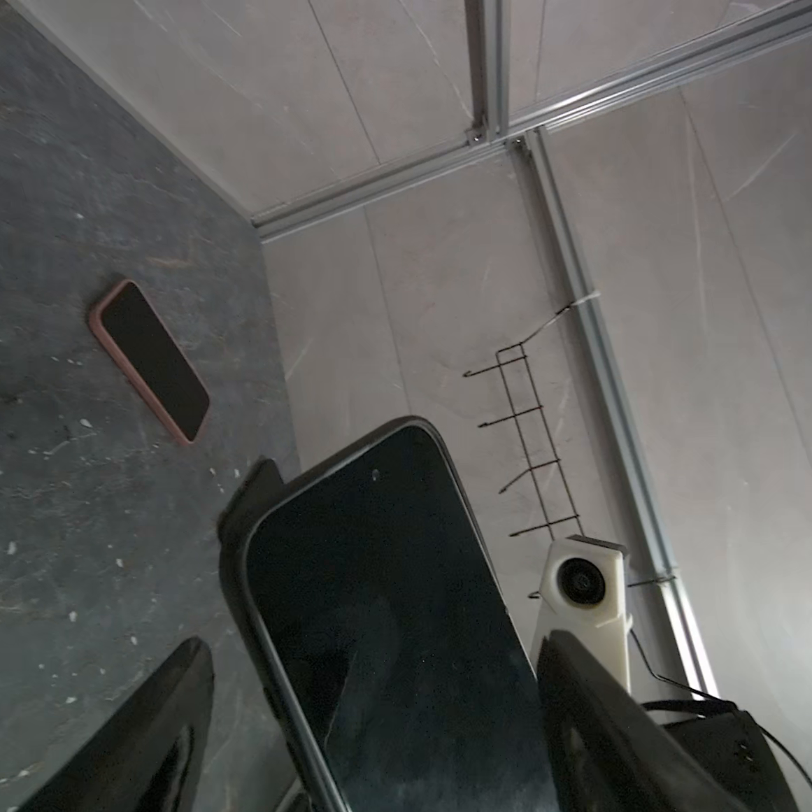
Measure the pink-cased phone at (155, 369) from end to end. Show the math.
Physical size ≈ 15.0 cm
Endpoints: (105, 293), (198, 434)
Apparent size = √((198 - 105)² + (434 - 293)²) = 169 px
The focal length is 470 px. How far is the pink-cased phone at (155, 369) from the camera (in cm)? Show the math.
Distance = focal length · physical size / apparent size = 470 · 15.0 / 169 = 41.7 cm
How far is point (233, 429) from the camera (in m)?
0.572
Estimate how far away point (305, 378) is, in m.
0.821
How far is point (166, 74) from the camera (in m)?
0.532
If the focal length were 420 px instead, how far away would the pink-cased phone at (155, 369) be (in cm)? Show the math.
Distance = focal length · physical size / apparent size = 420 · 15.0 / 169 = 37.3 cm
